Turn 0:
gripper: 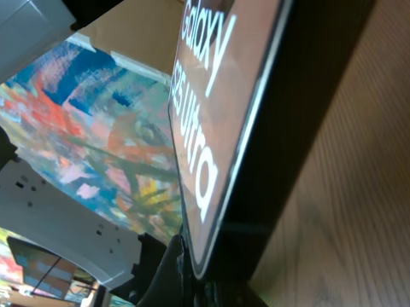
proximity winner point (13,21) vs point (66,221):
point (13,21)
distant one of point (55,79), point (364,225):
point (55,79)
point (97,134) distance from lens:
40 inches
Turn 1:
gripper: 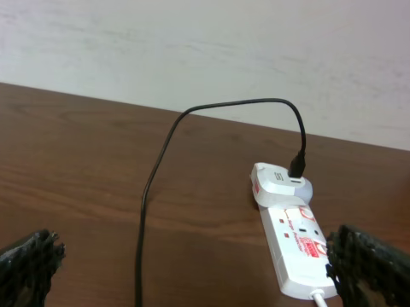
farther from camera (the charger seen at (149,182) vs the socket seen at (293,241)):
the charger
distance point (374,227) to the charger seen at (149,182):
12 inches
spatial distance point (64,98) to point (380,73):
26 inches
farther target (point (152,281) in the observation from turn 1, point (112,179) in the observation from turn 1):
point (112,179) in the observation from turn 1
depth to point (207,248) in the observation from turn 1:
12 inches
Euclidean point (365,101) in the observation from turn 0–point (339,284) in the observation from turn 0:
7 inches
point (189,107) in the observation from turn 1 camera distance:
25 inches
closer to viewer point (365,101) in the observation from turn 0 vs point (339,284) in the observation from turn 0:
point (339,284) in the observation from turn 0
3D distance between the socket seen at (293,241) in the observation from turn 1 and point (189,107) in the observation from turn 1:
16 inches
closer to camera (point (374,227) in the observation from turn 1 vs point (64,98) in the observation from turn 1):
point (374,227) in the observation from turn 1
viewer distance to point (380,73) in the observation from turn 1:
23 inches
